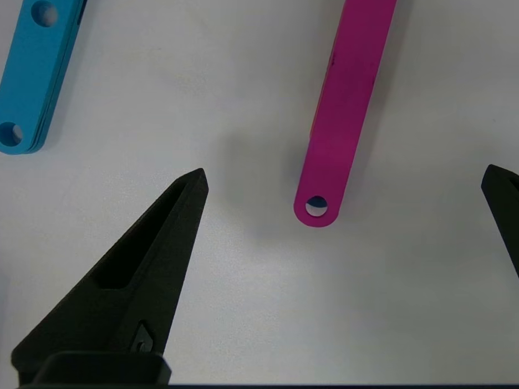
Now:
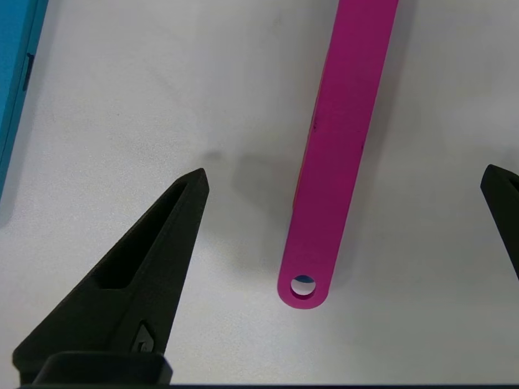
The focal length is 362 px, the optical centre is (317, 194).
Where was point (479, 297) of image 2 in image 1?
[469, 228]
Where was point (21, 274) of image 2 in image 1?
[64, 190]
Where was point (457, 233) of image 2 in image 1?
[452, 169]
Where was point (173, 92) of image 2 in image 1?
[209, 31]
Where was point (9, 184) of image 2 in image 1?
[59, 107]
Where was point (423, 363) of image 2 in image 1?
[418, 287]
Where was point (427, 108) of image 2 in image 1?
[429, 56]
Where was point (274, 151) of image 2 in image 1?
[294, 87]
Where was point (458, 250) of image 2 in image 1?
[453, 185]
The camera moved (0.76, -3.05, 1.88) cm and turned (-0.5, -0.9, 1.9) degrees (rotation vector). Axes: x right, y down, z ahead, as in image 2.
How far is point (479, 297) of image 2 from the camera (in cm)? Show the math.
In image 1: (469, 228)
Lens distortion: small
Corrected for the turn = (469, 228) rotated by (0.5, 0.9, -1.9) degrees = (477, 220)
Disparity in y = 220 - 297 = -77 px
Pixels from centre = 220 - 194 = 26 px
Depth = (focal length · move down - pixels from centre · move ahead) / disparity = (362 · (-3.05) - 26 · 1.88) / (-77) = (-1104.1 - 48.88) / (-77) = -1152.98 / (-77) = 15.0 cm
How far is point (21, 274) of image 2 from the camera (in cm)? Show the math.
In image 1: (64, 190)
Lens distortion: small
Corrected for the turn = (64, 190) rotated by (0.5, 0.9, -1.9) degrees = (72, 195)
Disparity in y = 195 - 274 = -79 px
Pixels from centre = 195 - 194 = 1 px
Depth = (focal length · move down - pixels from centre · move ahead) / disparity = (362 · (-3.05) - 1 · 1.88) / (-79) = (-1104.1 - 1.88) / (-79) = -1105.98 / (-79) = 14.0 cm
